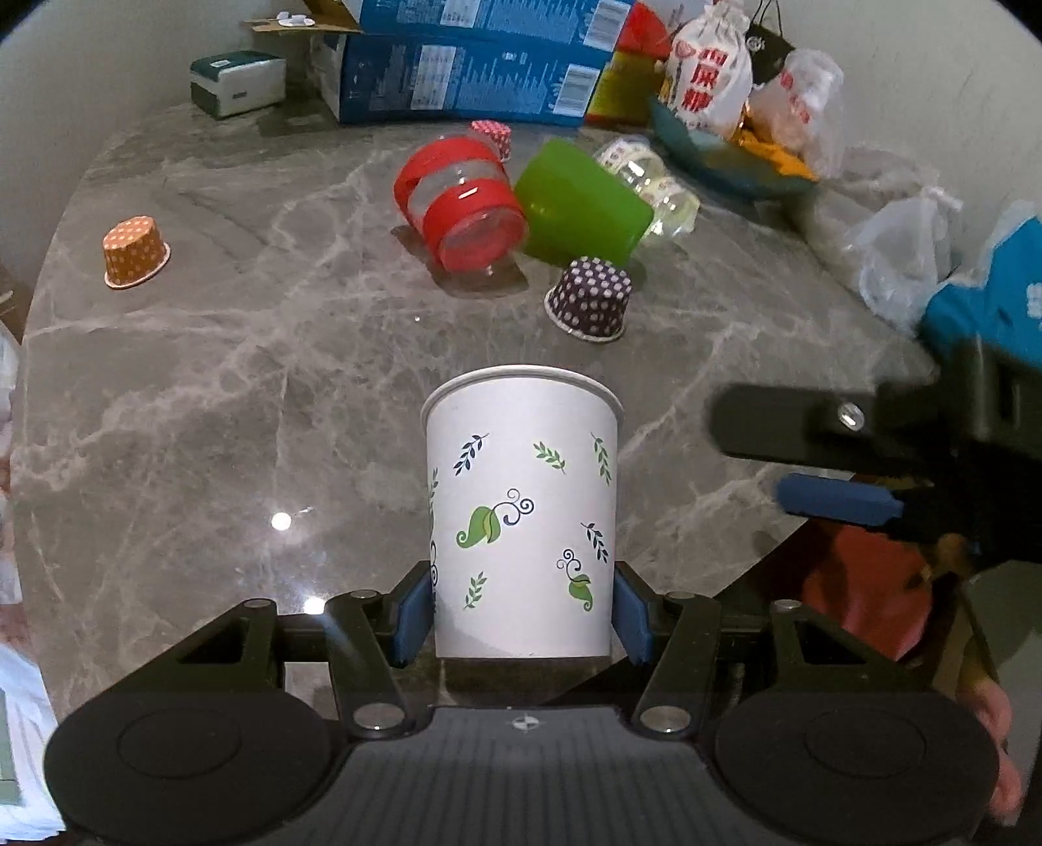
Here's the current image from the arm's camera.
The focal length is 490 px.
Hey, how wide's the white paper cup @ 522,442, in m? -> I'd estimate 0.052 m.
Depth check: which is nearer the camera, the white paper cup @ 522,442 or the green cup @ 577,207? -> That would be the white paper cup.
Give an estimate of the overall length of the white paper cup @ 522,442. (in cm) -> I'd say 7.8 cm.
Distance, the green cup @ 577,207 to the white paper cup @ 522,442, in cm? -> approx 20.4 cm
